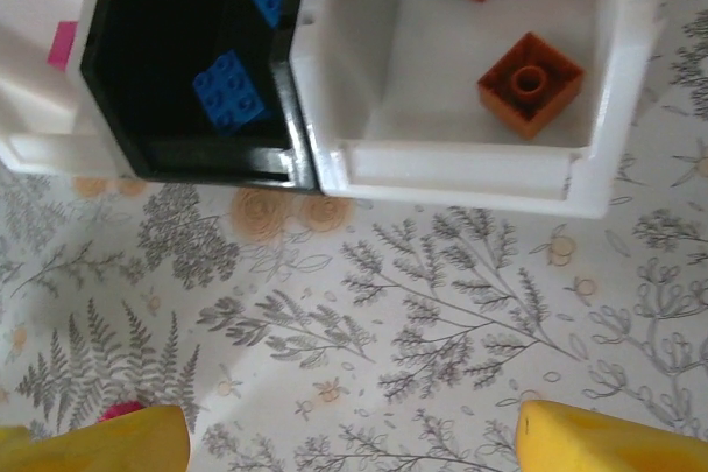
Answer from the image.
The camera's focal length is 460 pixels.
(1) Which side edge of the image, right or left, would the orange-brown lego near (533,83) reach first if pushed sideways along the shortest route out?
a) left
b) right
Solution: b)
(2) With the camera held level facing south, which way from centre lies the orange-brown lego near (533,83), east or west?
a) east
b) west
Solution: b)
(3) Where would the blue lego near (225,90) land, bottom or top, once the image is given a quarter-turn counterclockwise?
a) bottom
b) top
Solution: a)
